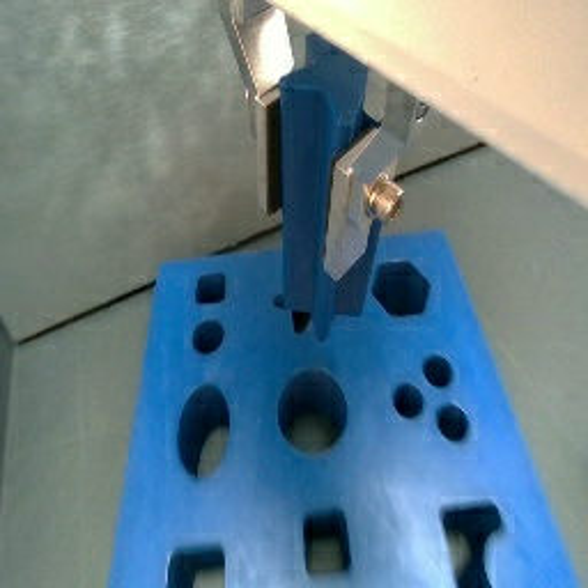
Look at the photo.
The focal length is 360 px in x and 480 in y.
Tell me the distance from the camera to the spot at pixel <536, 481>.
Answer: Roughly 192mm from the viewpoint.
is the camera less than 360mm away from the spot at pixel <279, 405>
Write 1 for yes and 0 for no.
Answer: 1
What distance is the spot at pixel <88, 364> from the camera at?
Answer: About 303mm from the camera.
Is the spot at pixel <568, 472> at a shallower depth than the spot at pixel <550, 304>? Write 1 for yes and 0 for no.
Answer: 1
So how far away from us is the spot at pixel <17, 494> in this picture?
Answer: Roughly 252mm from the viewpoint.
Estimate the distance between the camera and the spot at pixel <118, 285>.
Answer: Its depth is about 329mm.
I'd like to know the distance between the spot at pixel <568, 472> and the spot at pixel <536, 481>.
Answer: Just about 75mm.
Tell me how far it is between the spot at pixel <118, 285> and the spot at pixel <550, 304>.
Answer: ~382mm
